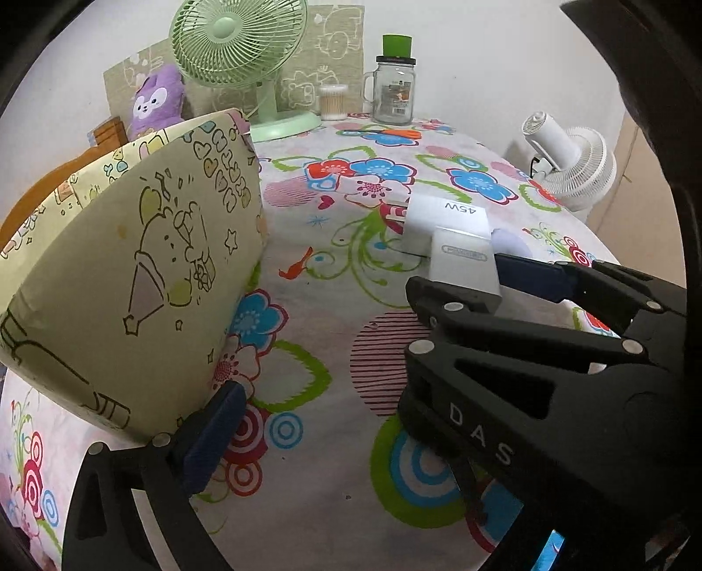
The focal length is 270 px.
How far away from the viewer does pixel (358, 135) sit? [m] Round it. Around 0.35 m
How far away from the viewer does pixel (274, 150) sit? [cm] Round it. Around 32 cm
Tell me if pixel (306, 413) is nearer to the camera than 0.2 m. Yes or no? Yes
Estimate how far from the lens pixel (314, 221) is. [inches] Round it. Around 8 in
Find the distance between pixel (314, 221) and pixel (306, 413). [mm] Around 142 mm
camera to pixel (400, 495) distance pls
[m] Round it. Around 0.09 m
